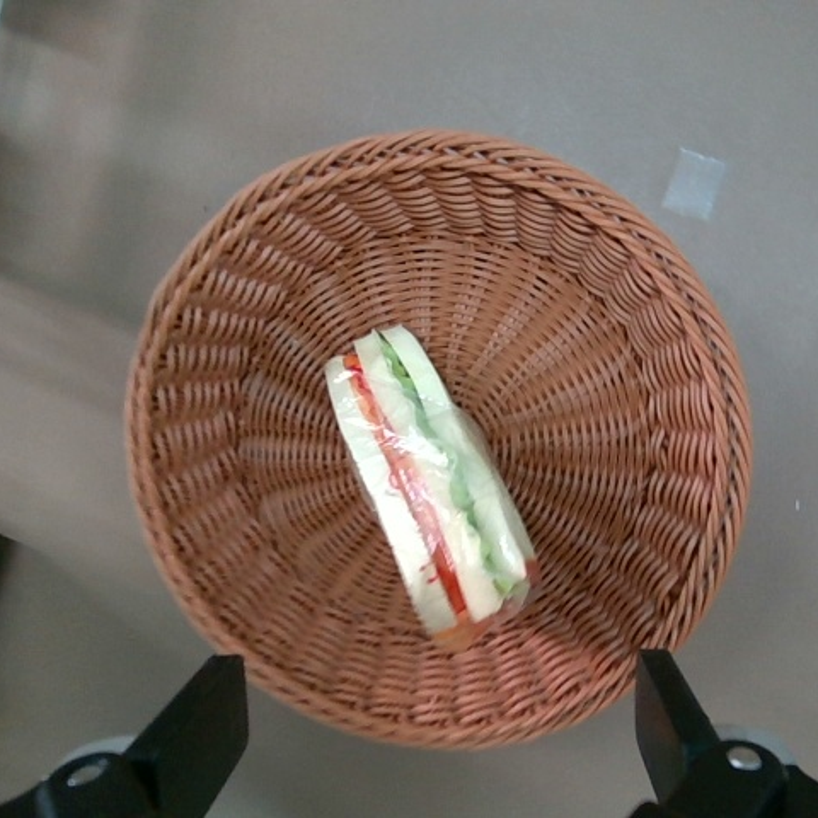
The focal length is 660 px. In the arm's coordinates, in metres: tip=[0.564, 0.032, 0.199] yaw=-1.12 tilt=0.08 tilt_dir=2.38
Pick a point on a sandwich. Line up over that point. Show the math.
Sandwich: pixel (426, 484)
Where the gripper would land: (472, 502)
Error right in the picture ~ -0.020 m
Error up in the picture ~ 0.004 m
Picture right, in the arm's axes = (cos(yaw), sin(yaw)) = (cos(-1.12), sin(-1.12)) = (0.436, -0.900)
Picture up, in the arm's axes = (-sin(yaw), cos(yaw)) = (0.900, 0.436)
Move = error right * picture right + error up * picture up = -0.020 * (0.436, -0.900) + 0.004 * (0.900, 0.436) = (-0.005, 0.020) m
Goal = tip + move = (0.564, 0.032) + (-0.005, 0.020) = (0.559, 0.052) m
Length of the move = sqrt((-0.005)**2 + 0.020**2) = 0.021 m
Lined up already (within 0.02 m)? 0.021 >= 0.02, so no
